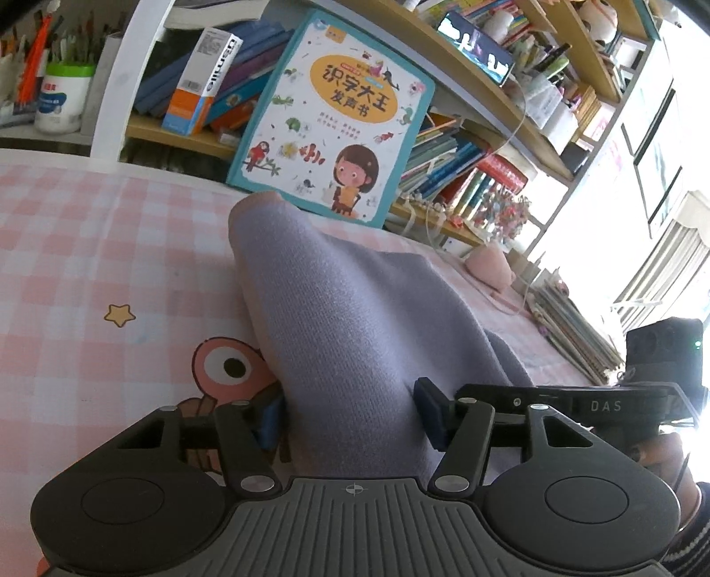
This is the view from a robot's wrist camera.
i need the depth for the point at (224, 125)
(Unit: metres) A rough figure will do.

0.40 metres

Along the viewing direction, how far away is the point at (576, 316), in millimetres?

579 millimetres

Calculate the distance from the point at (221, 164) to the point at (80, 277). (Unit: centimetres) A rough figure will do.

29 centimetres

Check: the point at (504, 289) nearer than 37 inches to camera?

yes

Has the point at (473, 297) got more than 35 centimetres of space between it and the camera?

yes

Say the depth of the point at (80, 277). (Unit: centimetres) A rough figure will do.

16 centimetres

